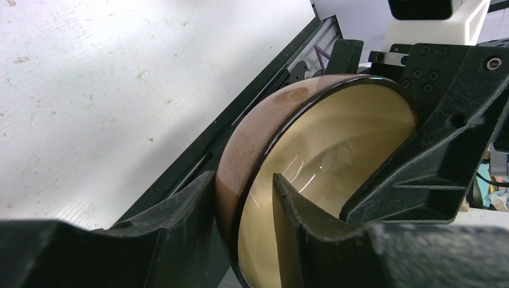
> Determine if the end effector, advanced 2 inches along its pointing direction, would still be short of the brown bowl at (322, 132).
Nope
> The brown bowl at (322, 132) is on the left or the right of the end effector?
Right.
